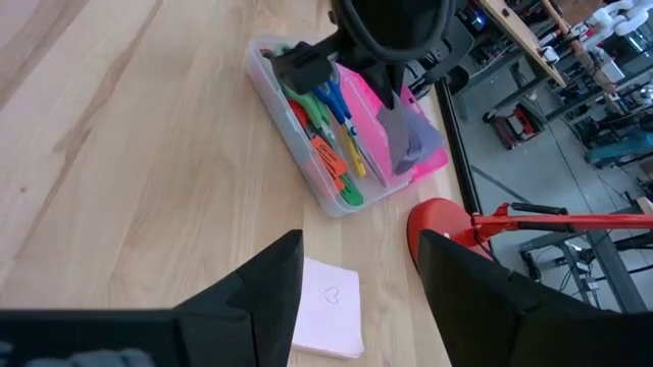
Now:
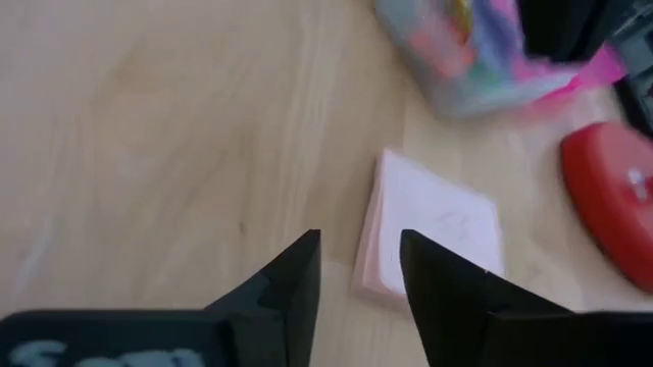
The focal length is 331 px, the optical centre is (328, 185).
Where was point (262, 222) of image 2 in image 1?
hidden
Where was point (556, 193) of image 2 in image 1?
[402, 252]
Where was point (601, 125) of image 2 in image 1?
[432, 202]
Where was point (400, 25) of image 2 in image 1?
[300, 157]
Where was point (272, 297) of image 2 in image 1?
on the gripper
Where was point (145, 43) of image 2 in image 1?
[138, 208]
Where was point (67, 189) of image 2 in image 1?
hidden
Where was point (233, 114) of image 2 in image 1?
[196, 247]
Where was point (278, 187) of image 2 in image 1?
hidden
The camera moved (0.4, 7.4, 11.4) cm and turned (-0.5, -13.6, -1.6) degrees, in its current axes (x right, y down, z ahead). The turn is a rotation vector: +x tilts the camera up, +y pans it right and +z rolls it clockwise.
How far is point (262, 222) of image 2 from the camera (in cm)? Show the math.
In image 1: hidden, so can't triangulate
Depth ~ 13.3 cm
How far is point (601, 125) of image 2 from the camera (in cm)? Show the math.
In image 1: (432, 202)
Lens distortion: small
With the camera's turn undone = (432, 202) rotated by (0.5, 13.6, 1.6) degrees = (527, 205)
Disparity in y = 205 - 125 = 80 px
Pixels from centre = 205 - 185 = 20 px
Depth = (focal length * move down - pixels from centre * move ahead) / disparity = (331 * 7.4 - 20 * 11.4) / 80 = (2449.4 - 228) / 80 = 2221.4 / 80 = 27.8 cm
